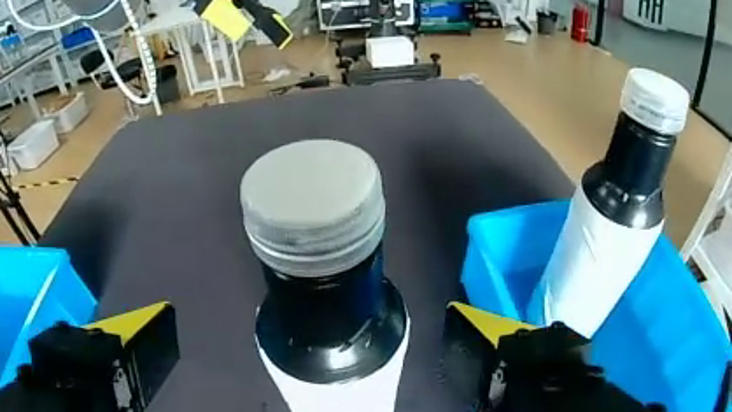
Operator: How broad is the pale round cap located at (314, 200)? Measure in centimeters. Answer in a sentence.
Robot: I'd estimate 3.6 cm.
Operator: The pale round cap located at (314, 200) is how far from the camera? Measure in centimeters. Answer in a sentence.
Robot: I'd say 9.4 cm.
